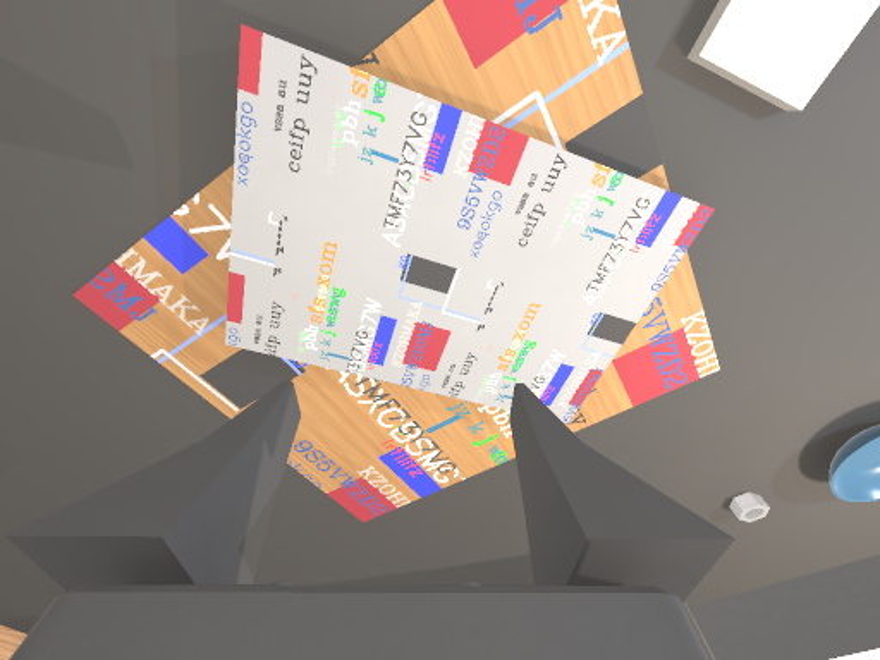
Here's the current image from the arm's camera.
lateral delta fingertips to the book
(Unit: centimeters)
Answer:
0.9cm to the right
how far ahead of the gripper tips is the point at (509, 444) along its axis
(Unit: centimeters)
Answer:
about 11.5cm
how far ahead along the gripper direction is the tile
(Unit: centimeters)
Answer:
about 11.8cm
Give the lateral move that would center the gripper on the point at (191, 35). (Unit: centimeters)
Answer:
10.2cm to the left
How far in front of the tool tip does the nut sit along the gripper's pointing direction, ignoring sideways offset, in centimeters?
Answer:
about 10.6cm
